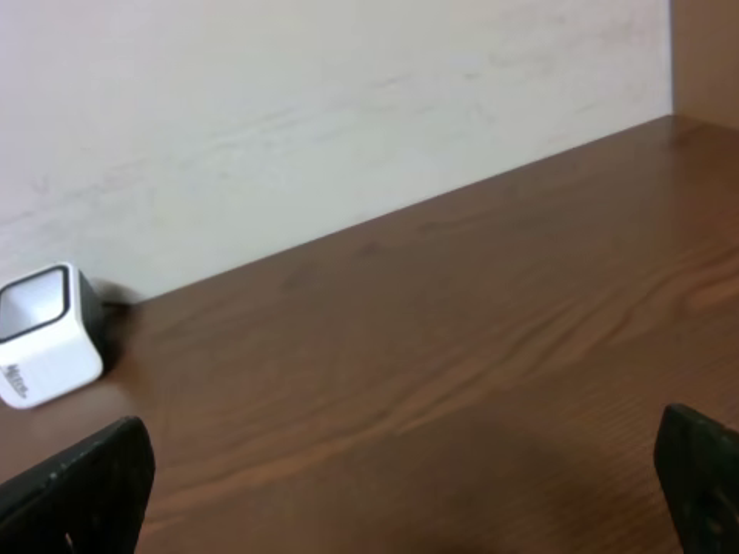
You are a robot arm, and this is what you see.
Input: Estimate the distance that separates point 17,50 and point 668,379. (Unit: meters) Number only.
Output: 0.585
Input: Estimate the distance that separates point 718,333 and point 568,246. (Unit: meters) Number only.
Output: 0.153
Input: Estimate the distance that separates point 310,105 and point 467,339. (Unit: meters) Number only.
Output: 0.301
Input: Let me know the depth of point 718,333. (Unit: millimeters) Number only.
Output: 307
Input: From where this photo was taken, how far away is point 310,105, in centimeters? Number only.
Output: 52.2
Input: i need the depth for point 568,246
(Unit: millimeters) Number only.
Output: 439
